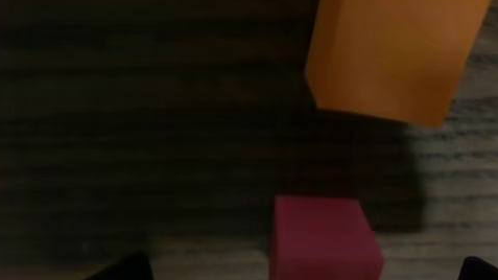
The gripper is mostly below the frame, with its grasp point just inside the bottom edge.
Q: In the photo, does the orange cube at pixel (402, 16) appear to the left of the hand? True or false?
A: false
